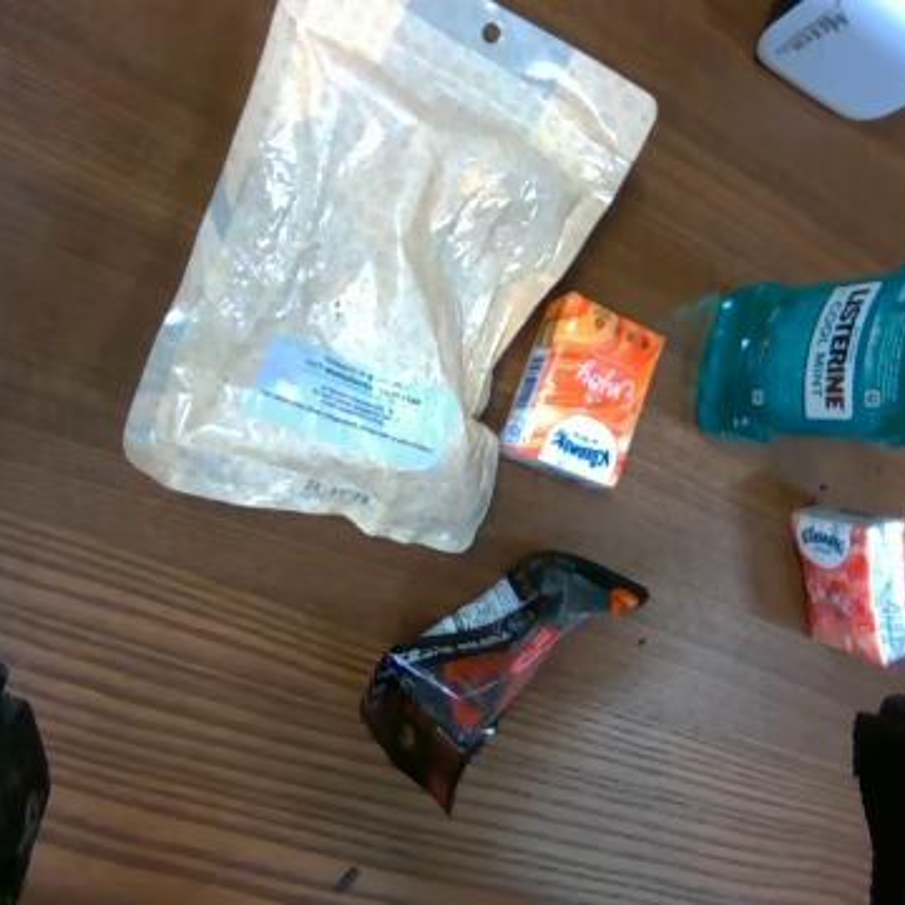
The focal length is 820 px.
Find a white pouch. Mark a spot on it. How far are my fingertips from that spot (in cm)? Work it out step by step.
Where the fingertips would meet: at (452, 742), depth: about 9.5 cm
White pouch: at (438, 139), depth: about 31.9 cm
Forward = object depth - fingertip depth = 31.9 - 9.5 = 22.4 cm
Right of the fingertips: about -0.7 cm
Down from the fingertips: about -15.7 cm
Straight-line distance = sqrt(forward^2 + right^2 + down^2) = sqrt(22.4^2 + (-0.7)^2 + (-15.7)^2) = 27.4 cm
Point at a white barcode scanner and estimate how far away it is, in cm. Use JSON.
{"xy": [868, 51], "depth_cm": 38.6}
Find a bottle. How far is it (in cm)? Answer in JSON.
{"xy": [878, 360], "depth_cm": 31.0}
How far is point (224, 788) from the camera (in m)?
0.332
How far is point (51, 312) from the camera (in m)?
0.299
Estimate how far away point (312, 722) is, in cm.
34.4
